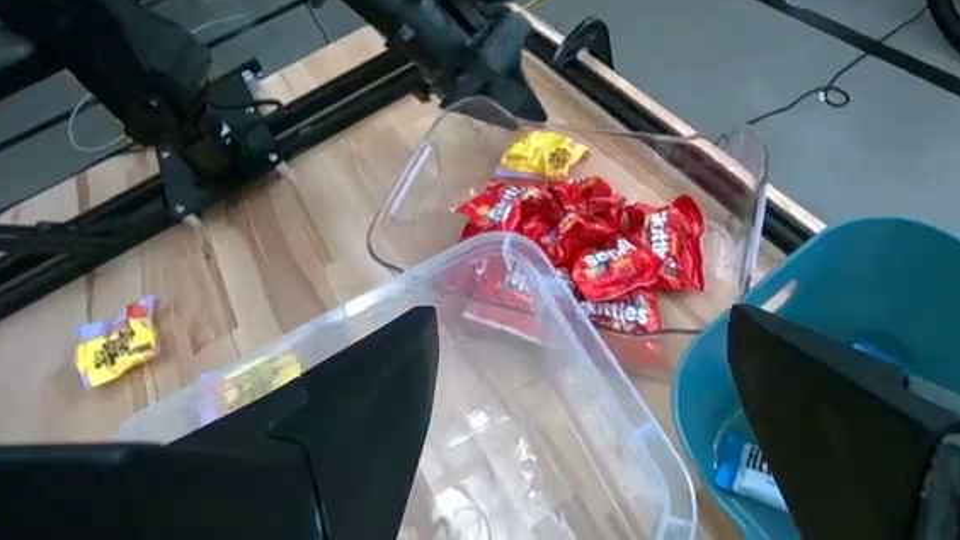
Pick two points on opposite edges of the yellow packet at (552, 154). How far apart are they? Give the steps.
True size ~ 7.0 cm
Edges: (510, 148), (580, 159)
Size in the image = sqrt((580 - 510)**2 + (159 - 148)**2) = 71 px
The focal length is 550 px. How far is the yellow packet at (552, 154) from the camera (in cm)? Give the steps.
Distance = focal length * true size / size in the image = 550 * 7.0 / 71 = 54.2 cm
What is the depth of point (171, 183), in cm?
58.4
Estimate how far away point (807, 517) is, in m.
0.08
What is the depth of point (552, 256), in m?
0.43
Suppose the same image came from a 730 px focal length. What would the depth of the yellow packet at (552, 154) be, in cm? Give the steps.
Distance = focal length * true size / size in the image = 730 * 7.0 / 71 = 72.0 cm
